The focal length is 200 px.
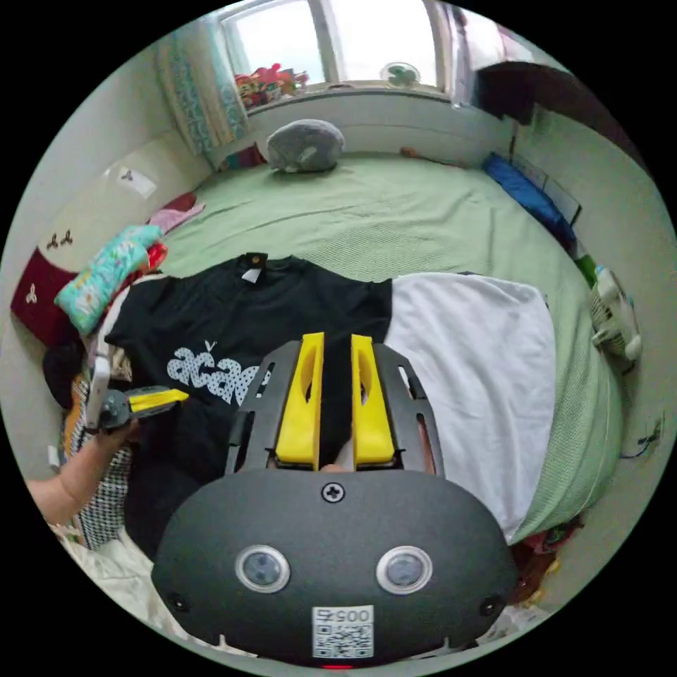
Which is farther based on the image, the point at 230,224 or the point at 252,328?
the point at 230,224

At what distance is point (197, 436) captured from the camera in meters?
0.306

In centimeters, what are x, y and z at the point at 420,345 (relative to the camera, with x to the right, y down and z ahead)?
(10.5, 0.4, 24.1)

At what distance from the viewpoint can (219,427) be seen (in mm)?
311

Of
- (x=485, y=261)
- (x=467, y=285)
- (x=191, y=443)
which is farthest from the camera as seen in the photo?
(x=485, y=261)

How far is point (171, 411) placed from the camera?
335mm

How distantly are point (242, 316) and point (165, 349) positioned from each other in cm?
25.5

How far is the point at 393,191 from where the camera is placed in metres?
0.645

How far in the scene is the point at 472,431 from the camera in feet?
0.601

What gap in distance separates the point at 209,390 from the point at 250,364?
0.114 m

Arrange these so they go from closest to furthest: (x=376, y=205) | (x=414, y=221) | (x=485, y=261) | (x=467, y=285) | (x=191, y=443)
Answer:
(x=467, y=285)
(x=191, y=443)
(x=485, y=261)
(x=414, y=221)
(x=376, y=205)

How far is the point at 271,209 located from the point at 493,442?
0.934 metres

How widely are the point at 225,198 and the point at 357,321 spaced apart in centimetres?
114.4

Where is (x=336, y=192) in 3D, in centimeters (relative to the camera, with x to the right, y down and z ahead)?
(-1.4, -62.9, 68.6)

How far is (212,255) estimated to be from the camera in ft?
1.798

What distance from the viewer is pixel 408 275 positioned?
0.986 feet

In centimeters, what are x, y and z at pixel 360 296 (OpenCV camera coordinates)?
(4.1, -9.2, 38.5)

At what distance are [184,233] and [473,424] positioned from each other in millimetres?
1257

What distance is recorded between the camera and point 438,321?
0.245 meters

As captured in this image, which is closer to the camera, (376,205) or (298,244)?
(298,244)

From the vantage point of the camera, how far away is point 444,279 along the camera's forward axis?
0.264 metres

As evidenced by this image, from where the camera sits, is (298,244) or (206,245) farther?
(206,245)

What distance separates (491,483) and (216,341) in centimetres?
55.5
